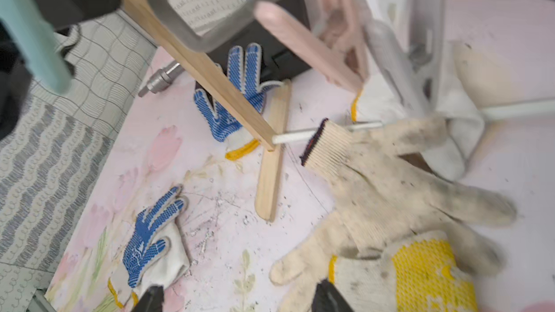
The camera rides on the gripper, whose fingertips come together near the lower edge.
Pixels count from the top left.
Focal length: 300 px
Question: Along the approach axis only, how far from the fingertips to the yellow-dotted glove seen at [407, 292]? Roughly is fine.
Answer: ~0.12m.

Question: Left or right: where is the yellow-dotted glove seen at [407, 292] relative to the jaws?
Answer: Right.

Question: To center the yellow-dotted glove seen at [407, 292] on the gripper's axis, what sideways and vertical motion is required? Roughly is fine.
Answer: 0.15m right, then 0.15m down.

